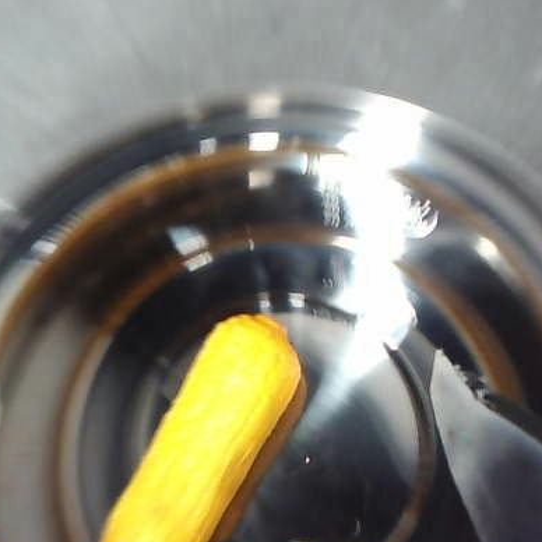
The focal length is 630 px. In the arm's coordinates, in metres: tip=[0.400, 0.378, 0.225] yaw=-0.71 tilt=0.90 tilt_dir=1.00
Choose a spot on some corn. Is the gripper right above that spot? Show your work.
Corn: at (242, 386)
Going straight down, the gripper lands at: (279, 504)
Error right in the image ≈ -0.009 m
Error up in the image ≈ 0.036 m
Image right, in the arm's axes = (cos(yaw), sin(yaw)) = (cos(-0.71), sin(-0.71)) = (0.758, -0.652)
Image up, in the arm's axes = (-sin(yaw), cos(yaw)) = (0.652, 0.758)
Move = error right × image right + error up × image up = -0.009 × (0.758, -0.652) + 0.036 × (0.652, 0.758) = (0.017, 0.033) m
Goal = tip + move = (0.400, 0.378) + (0.017, 0.033) = (0.417, 0.411) m
Length of the move = √(0.017² + 0.033²) = 0.037 m
Lined up (within 0.02 m)? 0.037 ≥ 0.02, so no
